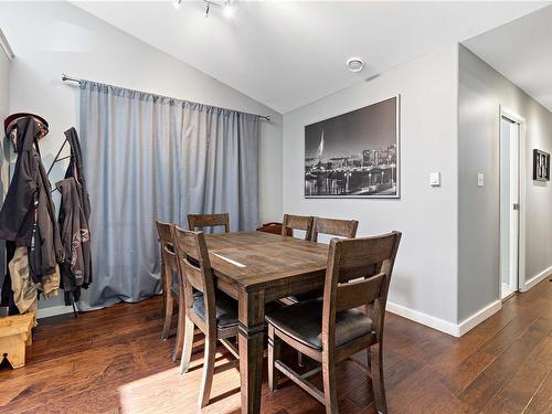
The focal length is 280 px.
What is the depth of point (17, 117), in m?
2.166
